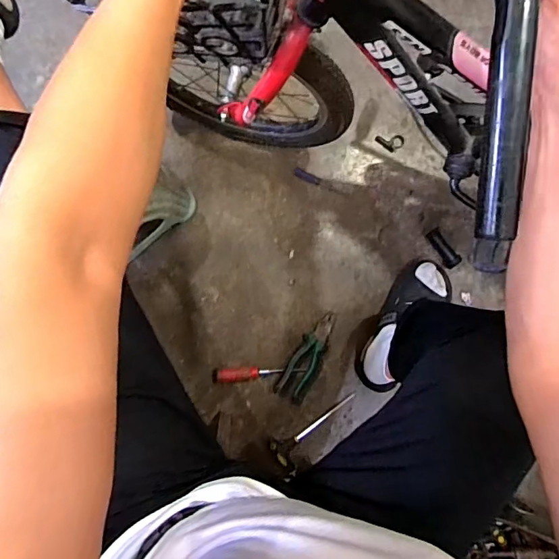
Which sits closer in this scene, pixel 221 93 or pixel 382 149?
pixel 221 93

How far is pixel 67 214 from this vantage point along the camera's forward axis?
274 mm

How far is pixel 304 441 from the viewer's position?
0.954m

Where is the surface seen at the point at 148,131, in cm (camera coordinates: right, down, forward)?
(-8.8, -9.9, 31.6)

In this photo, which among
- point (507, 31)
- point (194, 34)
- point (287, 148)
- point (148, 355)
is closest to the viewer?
point (507, 31)

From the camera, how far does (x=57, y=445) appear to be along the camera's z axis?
217 millimetres

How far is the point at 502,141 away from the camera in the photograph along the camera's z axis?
0.247 metres

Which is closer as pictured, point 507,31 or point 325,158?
point 507,31

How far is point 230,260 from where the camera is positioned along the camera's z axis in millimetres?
946

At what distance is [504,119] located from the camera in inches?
9.65

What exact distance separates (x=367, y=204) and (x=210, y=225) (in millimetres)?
323

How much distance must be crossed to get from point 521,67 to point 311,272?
0.721m

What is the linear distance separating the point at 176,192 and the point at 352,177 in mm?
357

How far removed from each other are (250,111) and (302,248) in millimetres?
363

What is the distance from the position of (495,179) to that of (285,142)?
691mm

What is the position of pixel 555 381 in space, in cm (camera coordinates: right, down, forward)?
(21.7, 8.0, 36.8)

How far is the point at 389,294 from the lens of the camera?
3.145 ft

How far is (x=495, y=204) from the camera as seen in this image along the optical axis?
9.92 inches

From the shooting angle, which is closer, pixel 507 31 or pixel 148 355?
pixel 507 31

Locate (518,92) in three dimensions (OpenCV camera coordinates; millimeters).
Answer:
(123, -96, 242)

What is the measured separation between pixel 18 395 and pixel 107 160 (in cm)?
14.5

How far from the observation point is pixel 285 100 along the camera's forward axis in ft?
2.652

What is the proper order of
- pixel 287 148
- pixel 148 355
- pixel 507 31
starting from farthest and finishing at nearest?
pixel 287 148, pixel 148 355, pixel 507 31
